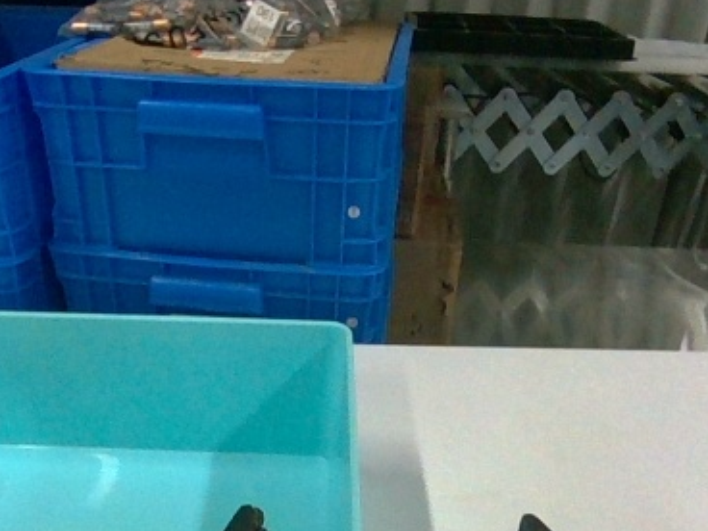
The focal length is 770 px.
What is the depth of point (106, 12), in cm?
80.6
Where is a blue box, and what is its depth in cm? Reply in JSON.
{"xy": [210, 168], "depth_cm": 65.8}
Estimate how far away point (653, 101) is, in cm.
152.2
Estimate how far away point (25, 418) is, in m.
0.51
